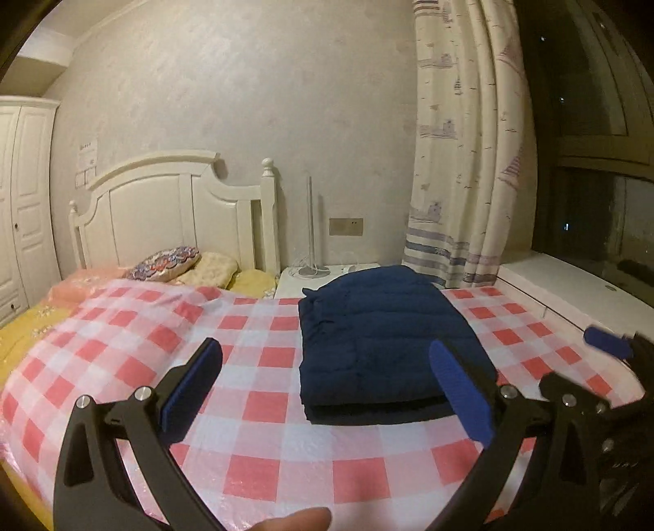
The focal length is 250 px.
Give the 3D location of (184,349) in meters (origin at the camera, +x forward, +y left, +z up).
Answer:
(0.409, 0.268, -0.147)

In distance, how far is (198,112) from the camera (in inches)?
41.59

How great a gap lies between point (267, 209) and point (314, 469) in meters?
1.151

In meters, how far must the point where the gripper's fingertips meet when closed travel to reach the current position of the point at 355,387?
0.165

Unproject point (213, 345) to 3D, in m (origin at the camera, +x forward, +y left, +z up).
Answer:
(0.098, 0.048, -0.031)

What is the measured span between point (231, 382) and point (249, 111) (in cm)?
128.2

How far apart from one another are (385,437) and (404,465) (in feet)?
0.155

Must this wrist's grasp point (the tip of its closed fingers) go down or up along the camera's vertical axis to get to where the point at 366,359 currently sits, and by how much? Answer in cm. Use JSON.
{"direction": "down", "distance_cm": 7.6}

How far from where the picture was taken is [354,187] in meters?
1.251

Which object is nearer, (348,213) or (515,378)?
(515,378)

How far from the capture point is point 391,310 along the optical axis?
38.1 cm

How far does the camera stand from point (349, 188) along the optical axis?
1252mm

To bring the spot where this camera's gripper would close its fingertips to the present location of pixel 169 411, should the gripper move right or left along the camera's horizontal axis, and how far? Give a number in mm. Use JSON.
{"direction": "left", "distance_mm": 49}

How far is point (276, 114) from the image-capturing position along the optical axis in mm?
1103

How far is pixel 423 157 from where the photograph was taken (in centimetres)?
98.9

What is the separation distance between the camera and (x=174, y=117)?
1.049 m

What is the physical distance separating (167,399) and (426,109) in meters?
1.279

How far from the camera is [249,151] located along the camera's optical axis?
45.41 inches

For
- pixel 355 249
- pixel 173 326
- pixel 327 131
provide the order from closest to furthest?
pixel 173 326 < pixel 327 131 < pixel 355 249

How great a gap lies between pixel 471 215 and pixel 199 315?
90.5cm

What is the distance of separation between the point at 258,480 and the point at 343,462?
0.312ft

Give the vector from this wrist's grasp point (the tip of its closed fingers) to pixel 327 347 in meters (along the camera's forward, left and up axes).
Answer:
(0.214, -0.002, -0.070)

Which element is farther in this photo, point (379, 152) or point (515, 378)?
point (379, 152)

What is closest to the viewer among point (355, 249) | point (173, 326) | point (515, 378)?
point (515, 378)

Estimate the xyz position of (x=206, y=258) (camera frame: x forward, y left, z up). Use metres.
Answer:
(1.146, 0.586, 0.069)

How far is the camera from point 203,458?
0.208 meters

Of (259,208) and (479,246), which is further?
(259,208)
